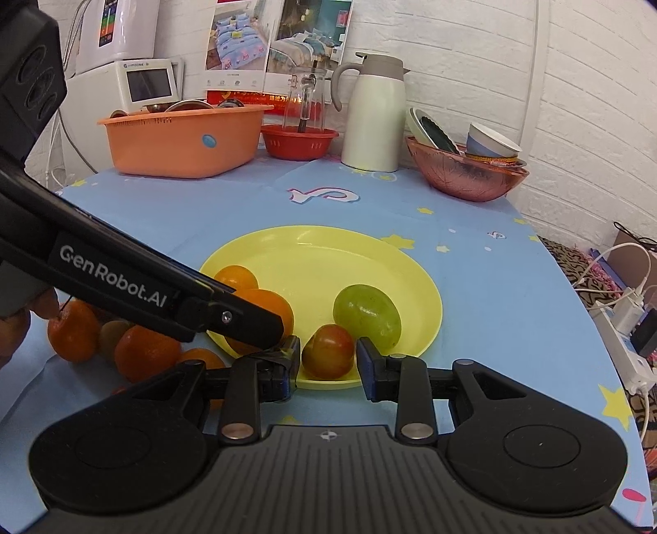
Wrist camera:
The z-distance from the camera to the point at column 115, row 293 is 7 centimeters.
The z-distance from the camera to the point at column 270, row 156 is 64 centimeters.
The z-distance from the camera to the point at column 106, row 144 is 64 centimeters.
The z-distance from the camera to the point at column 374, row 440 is 5 centimeters.
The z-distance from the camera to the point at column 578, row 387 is 17 centimeters.
